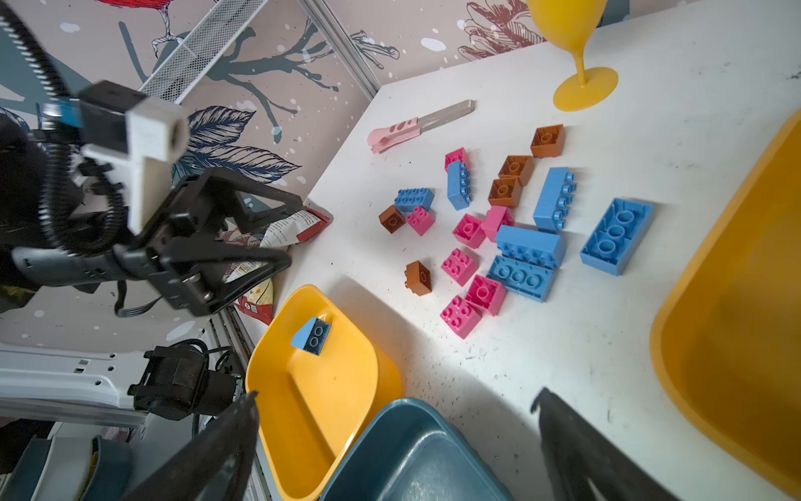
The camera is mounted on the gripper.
Q1. Knock the blue brick at column 613, row 242 into the pink brick at column 460, row 315: which way does the pink brick at column 460, row 315 go on camera, right or left?
A1. Left

Q2. If the photo were a map with north at the top, would the pink brick at column 460, row 315 be south of the brown-orange studded plastic brick at column 549, row 136?
A2. Yes

Q3. Counting items across the picture from one side, which side, left or right, should you count from for the pink brick at column 460, row 315 to be counted after the blue brick at column 613, row 242?
A3. Right

